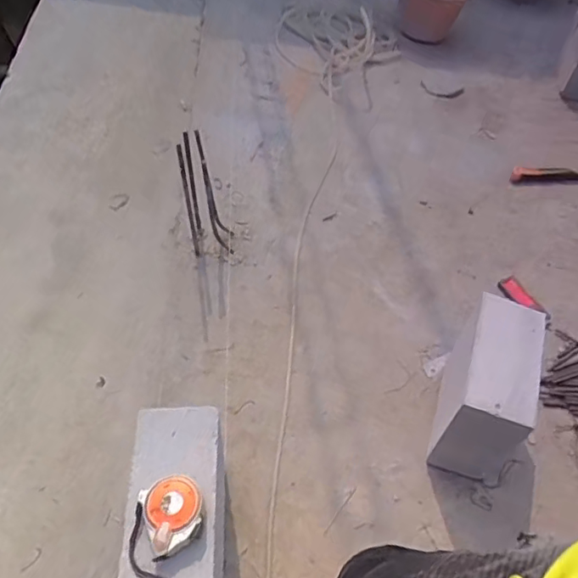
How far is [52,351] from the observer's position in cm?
102.0

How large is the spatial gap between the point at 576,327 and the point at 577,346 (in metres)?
0.044

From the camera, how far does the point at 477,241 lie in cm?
119.8

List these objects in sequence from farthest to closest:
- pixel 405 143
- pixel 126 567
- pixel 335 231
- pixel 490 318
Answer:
pixel 405 143 > pixel 335 231 > pixel 490 318 > pixel 126 567

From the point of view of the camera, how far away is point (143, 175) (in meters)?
1.313

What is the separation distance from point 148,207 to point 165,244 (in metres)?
0.120

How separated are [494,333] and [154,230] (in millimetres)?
754

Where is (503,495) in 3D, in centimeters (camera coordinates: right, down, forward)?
(34.3, 32.9, 85.0)

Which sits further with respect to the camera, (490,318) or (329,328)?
(329,328)

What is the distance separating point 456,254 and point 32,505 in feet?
2.995

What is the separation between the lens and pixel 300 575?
0.778 metres

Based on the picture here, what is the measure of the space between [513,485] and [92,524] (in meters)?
0.658

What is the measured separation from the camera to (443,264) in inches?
45.71

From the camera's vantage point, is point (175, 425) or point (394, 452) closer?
point (175, 425)

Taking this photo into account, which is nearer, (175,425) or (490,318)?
(175,425)

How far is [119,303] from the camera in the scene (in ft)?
3.552

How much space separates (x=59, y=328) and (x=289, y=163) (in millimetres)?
648

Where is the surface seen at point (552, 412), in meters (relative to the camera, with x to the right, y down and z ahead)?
(0.465, 0.217, 0.937)

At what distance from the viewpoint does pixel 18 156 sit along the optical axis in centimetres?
142.2

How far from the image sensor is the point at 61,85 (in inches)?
65.54

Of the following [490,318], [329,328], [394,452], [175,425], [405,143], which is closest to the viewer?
[175,425]

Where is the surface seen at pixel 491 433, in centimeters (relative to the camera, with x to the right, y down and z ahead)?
(27.6, 19.7, 73.0)

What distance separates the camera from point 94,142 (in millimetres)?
1439
